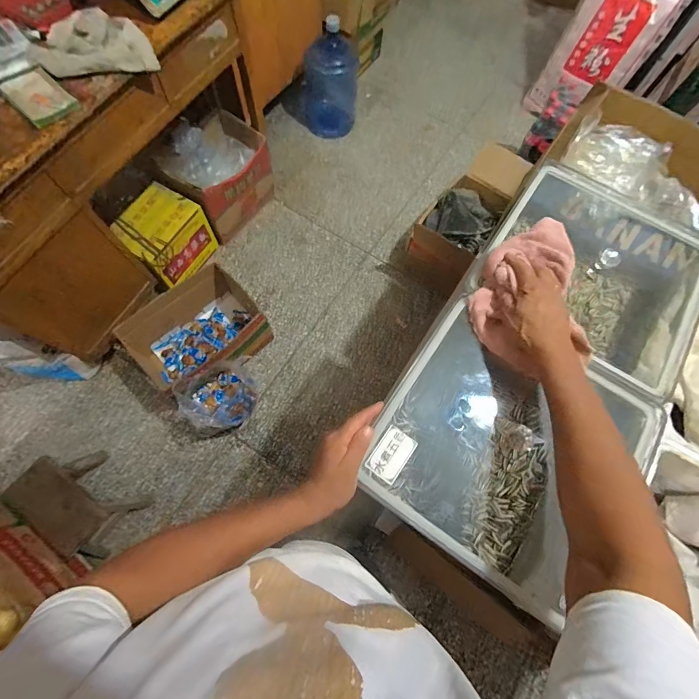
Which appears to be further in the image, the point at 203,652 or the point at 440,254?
the point at 440,254

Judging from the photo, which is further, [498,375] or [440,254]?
[440,254]

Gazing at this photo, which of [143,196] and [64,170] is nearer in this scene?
[64,170]

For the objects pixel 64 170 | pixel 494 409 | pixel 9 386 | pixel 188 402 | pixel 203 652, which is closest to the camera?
pixel 203 652

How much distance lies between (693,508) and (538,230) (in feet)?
1.495

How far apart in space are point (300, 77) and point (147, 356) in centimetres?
160.3

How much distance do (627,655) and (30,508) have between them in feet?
4.565

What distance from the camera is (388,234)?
1.759m

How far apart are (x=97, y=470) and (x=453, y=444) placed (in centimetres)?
131.2

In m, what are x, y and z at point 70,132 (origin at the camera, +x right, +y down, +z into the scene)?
(-0.684, -0.533, 0.895)

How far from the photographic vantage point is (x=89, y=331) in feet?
4.120

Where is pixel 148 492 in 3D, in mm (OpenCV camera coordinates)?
(-714, 508, 1299)

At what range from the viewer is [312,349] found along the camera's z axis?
4.979 feet

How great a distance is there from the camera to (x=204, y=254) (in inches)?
62.46

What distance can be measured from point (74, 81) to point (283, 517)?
1.202 meters

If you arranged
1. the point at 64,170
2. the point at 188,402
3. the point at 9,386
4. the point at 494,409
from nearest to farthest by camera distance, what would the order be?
1. the point at 494,409
2. the point at 64,170
3. the point at 188,402
4. the point at 9,386

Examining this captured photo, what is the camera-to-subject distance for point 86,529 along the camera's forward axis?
3.526ft

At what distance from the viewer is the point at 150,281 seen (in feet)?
4.335

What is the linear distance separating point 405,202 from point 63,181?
140.3cm

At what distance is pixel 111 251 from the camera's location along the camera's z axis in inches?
44.21

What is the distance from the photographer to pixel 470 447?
591 millimetres

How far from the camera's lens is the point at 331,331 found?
1.553 meters

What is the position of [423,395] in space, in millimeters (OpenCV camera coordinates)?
(123, 76, 606)
